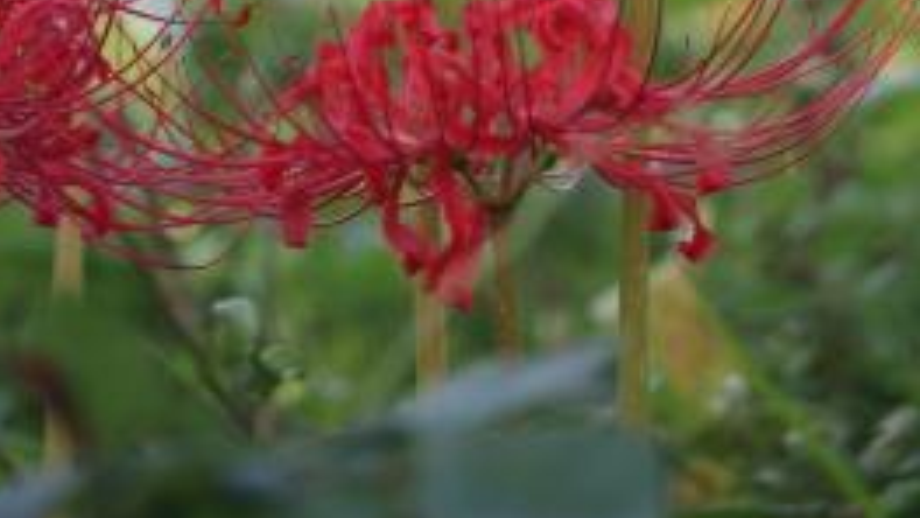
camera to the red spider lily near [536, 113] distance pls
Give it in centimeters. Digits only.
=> 114.9
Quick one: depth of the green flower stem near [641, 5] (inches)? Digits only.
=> 45.9
